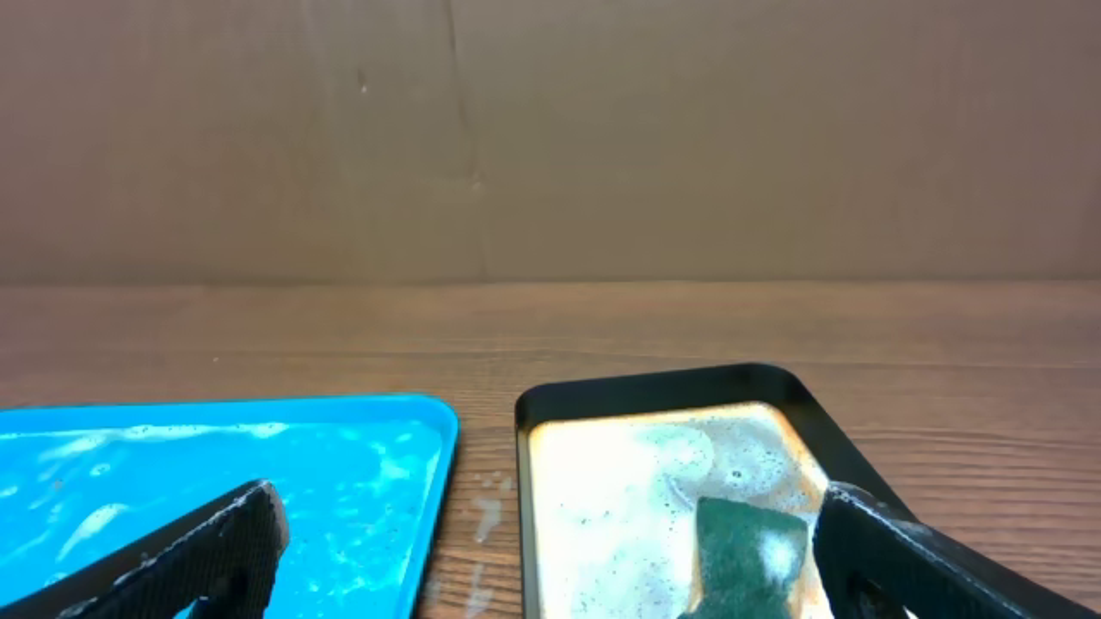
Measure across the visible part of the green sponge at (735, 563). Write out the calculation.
Physical size ≈ 4.4 cm
Edges: (700, 558), (798, 573)
Size in the image = √((798 − 700)² + (573 − 558)²) = 99 px
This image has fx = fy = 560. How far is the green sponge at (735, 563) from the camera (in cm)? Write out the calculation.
Depth = focal length × physical size ÷ size in the image = 560 × 4.4 ÷ 99 = 24.9 cm
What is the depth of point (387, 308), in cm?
62.2
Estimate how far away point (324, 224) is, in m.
0.65
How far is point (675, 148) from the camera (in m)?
0.56
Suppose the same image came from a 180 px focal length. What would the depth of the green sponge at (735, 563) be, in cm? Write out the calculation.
Depth = focal length × physical size ÷ size in the image = 180 × 4.4 ÷ 99 = 8.0 cm
